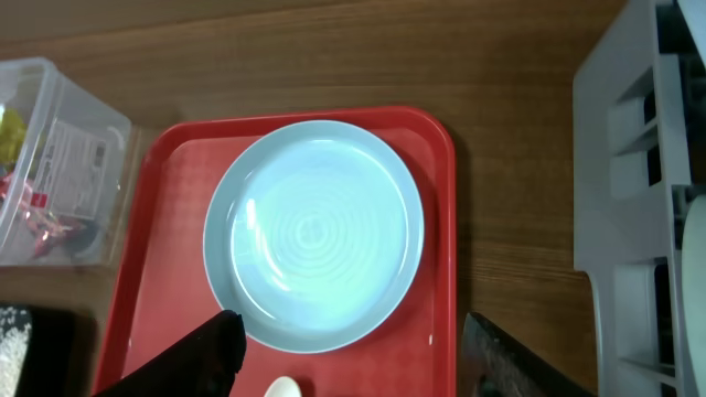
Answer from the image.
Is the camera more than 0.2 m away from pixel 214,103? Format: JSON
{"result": true}

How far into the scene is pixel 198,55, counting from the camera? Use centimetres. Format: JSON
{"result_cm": 39.4}

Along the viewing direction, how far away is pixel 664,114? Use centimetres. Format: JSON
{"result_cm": 16.4}

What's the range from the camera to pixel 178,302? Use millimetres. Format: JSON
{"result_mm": 320}

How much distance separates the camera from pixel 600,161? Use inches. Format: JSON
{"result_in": 8.7}

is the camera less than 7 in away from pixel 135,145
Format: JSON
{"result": false}

